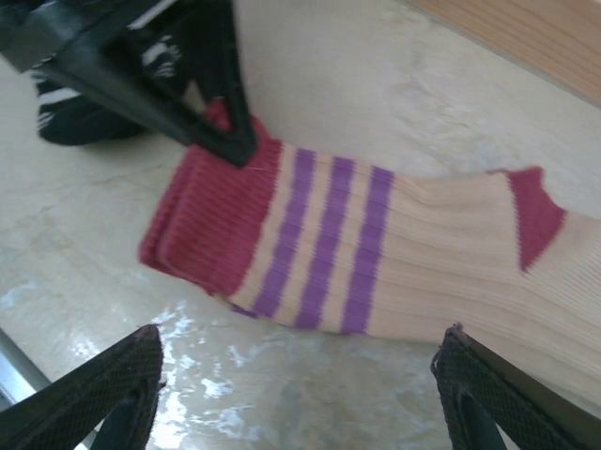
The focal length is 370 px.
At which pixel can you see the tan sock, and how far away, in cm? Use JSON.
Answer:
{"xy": [395, 252], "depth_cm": 18.5}

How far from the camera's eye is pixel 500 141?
0.209 meters

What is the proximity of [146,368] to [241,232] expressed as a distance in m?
0.088

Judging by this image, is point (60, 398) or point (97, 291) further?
point (97, 291)

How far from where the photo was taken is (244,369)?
169 millimetres

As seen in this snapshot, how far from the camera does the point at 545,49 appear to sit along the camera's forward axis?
8.35 inches

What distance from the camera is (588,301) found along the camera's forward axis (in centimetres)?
17.7

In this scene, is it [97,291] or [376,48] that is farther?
[376,48]

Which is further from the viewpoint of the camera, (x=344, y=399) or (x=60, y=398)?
(x=344, y=399)

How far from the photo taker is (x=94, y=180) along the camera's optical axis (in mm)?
204

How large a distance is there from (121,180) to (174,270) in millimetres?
85

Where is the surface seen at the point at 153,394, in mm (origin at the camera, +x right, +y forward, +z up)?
(-36, 92, -43)

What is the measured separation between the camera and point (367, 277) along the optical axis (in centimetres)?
17.9

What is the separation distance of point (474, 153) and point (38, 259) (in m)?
0.240

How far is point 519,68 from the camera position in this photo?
0.744 feet

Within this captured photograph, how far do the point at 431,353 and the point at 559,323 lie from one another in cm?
6.4

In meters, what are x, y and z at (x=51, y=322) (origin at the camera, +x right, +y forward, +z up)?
(-0.119, 0.177, -0.048)

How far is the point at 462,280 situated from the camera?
18.2cm
